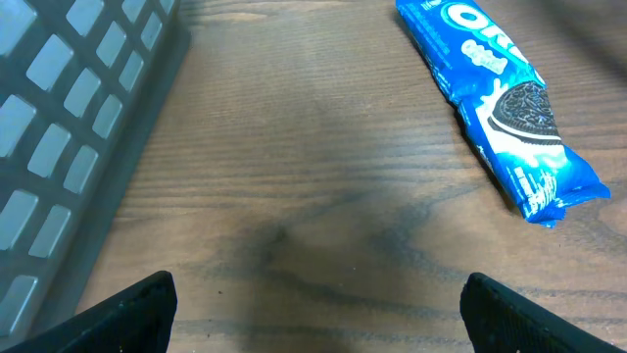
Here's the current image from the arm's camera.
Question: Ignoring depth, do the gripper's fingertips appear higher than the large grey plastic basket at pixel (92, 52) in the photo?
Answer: no

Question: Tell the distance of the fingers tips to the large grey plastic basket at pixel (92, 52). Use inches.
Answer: 6.8 in

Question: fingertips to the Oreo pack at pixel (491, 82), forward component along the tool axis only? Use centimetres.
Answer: 13.0 cm

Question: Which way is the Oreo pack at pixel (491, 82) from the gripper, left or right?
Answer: right

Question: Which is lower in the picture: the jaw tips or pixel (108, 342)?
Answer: pixel (108, 342)

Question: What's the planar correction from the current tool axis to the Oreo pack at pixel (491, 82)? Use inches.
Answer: 4.3 in right, 1.5 in up

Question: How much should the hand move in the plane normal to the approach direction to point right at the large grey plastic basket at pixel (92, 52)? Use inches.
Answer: 4.7 in left, 2.3 in up

